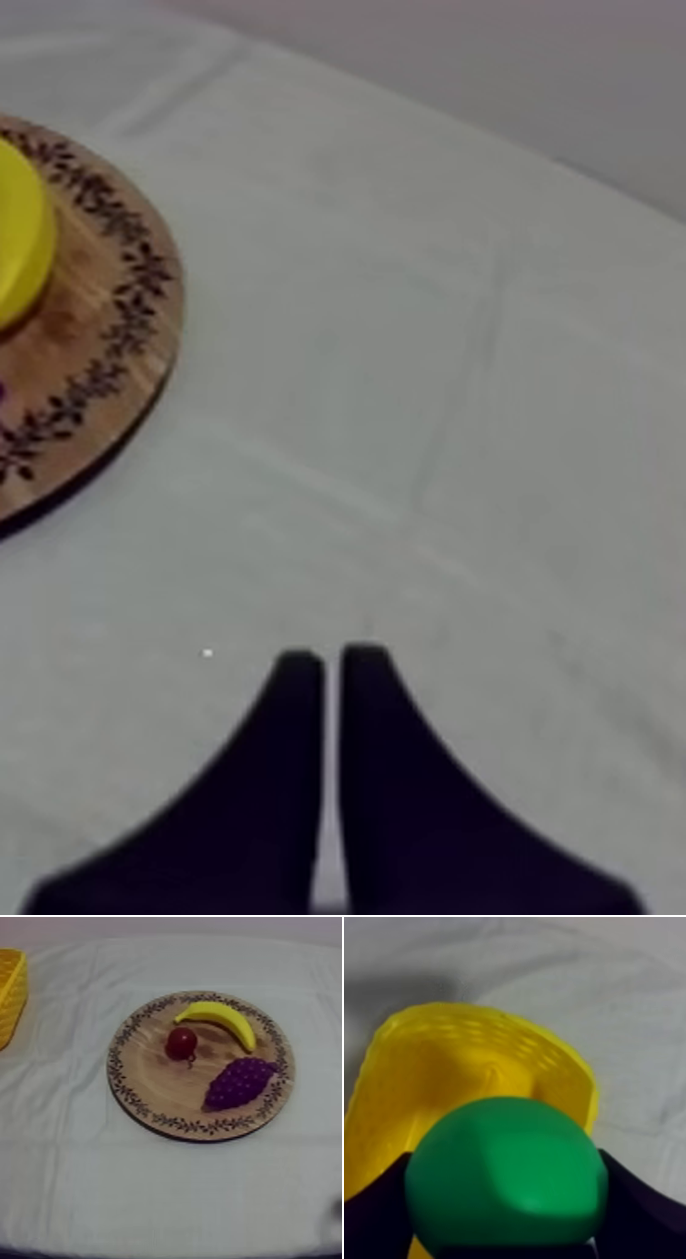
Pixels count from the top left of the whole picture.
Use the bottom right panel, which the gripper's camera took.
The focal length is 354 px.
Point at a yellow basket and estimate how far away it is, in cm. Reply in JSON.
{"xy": [451, 1072], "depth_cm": 38.3}
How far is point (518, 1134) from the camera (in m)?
0.100
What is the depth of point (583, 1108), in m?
0.275
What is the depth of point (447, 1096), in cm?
38.2
